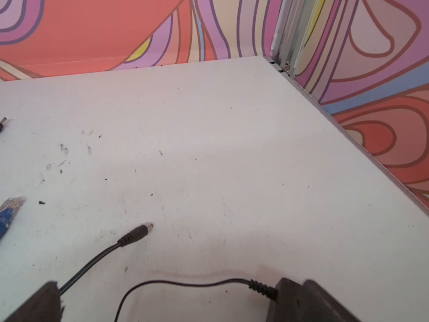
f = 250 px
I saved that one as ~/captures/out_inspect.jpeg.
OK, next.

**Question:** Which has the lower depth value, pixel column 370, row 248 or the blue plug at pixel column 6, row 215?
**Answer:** the blue plug at pixel column 6, row 215

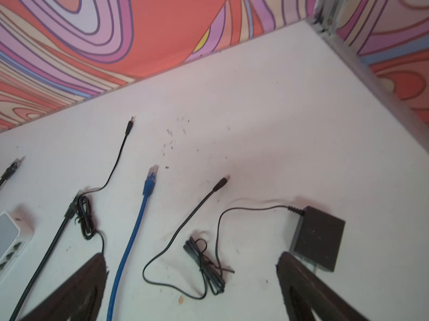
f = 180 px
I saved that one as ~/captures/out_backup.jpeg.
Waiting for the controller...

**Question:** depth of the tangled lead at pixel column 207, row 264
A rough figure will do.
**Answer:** 21 centimetres

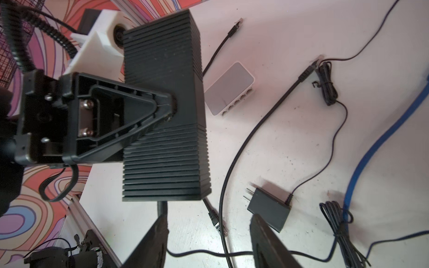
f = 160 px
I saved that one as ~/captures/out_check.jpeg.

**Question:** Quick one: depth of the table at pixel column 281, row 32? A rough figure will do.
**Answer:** 31 centimetres

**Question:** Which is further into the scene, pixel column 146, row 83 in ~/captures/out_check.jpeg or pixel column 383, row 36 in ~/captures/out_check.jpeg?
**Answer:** pixel column 383, row 36 in ~/captures/out_check.jpeg

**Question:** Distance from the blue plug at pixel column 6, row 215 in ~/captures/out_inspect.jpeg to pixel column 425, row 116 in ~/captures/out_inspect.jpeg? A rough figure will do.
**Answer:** 40 centimetres

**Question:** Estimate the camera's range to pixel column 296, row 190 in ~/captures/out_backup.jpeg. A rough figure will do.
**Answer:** 24 centimetres

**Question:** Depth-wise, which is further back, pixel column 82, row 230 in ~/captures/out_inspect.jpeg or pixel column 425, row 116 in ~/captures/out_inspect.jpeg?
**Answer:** pixel column 425, row 116 in ~/captures/out_inspect.jpeg

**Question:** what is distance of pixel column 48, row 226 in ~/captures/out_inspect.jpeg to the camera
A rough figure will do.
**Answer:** 18 centimetres

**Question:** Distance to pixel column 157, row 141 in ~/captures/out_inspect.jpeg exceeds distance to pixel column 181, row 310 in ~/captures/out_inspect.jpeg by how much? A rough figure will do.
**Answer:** 10 centimetres

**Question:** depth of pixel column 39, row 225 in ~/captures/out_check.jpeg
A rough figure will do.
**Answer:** 51 centimetres

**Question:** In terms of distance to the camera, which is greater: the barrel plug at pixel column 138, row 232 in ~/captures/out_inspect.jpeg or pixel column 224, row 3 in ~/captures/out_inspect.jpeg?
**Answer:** pixel column 224, row 3 in ~/captures/out_inspect.jpeg

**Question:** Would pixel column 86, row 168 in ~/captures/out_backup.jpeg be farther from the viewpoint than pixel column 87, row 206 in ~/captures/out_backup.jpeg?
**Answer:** yes

